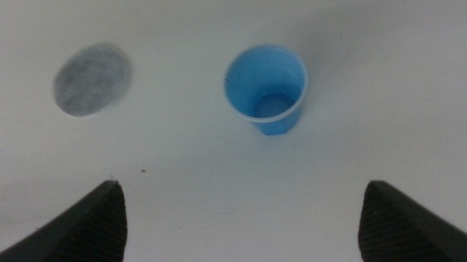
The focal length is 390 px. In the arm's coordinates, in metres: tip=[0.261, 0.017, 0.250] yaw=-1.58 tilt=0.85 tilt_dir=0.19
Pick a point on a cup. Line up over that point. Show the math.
Cup: at (267, 90)
Spot straight below the gripper: below the image
Offset right in the image ≈ -0.010 m
Offset up in the image ≈ 0.165 m
Image right, in the arm's axes = (cos(yaw), sin(yaw)) = (cos(-1.58), sin(-1.58)) = (-0.009, -1.000)
Image up, in the arm's axes = (-sin(yaw), cos(yaw)) = (1.000, -0.009)
Move = offset right · image right + offset up · image up = -0.010 · (-0.009, -1.000) + 0.165 · (1.000, -0.009) = (0.165, 0.009) m
Target = tip + move = (0.261, 0.017) + (0.165, 0.009) = (0.426, 0.026) m
Distance to move = √(0.165² + 0.009²) = 0.165 m
Already lined up (within 0.02 m)? 0.165 ≥ 0.02, so no
